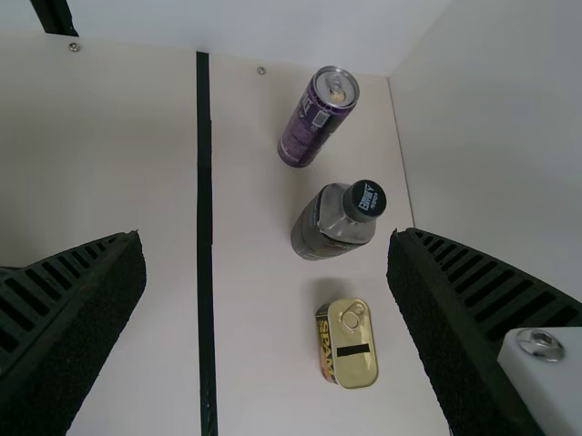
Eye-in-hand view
the surface at 97,287 depth value: 0.086 m
the surface at 174,55 depth (from camera): 0.514 m
viewer distance to the surface at 30,29: 0.465 m
the surface at 506,221–the surface at 389,409 distance: 0.272 m
camera range to the surface at 506,221: 0.396 m
distance from camera to the surface at 68,211: 0.415 m
sensor-to-surface at 353,226 distance: 0.360 m
